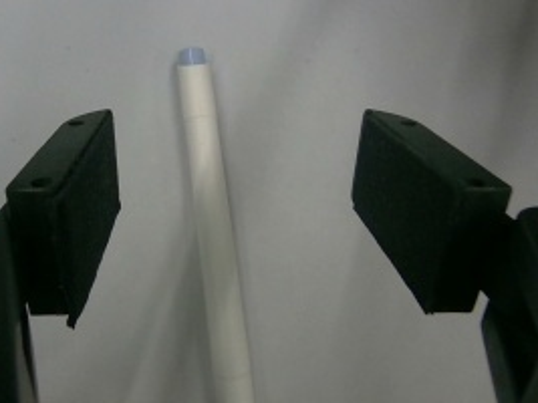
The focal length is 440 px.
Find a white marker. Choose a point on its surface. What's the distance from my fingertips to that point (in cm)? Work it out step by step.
Where the fingertips would meet: pixel (246, 169), depth ≈ 11.2 cm
White marker: pixel (214, 234), depth ≈ 15.9 cm
Forward = object depth - fingertip depth = 15.9 - 11.2 = 4.7 cm
Right of the fingertips ≈ -0.7 cm
Down from the fingertips ≈ 2.5 cm
Distance = sqrt(forward^2 + right^2 + down^2) = sqrt(4.7^2 + (-0.7)^2 + 2.5^2) = 5.4 cm
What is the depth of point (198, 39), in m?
0.186
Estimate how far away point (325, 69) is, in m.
0.186
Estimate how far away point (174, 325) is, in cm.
16.0
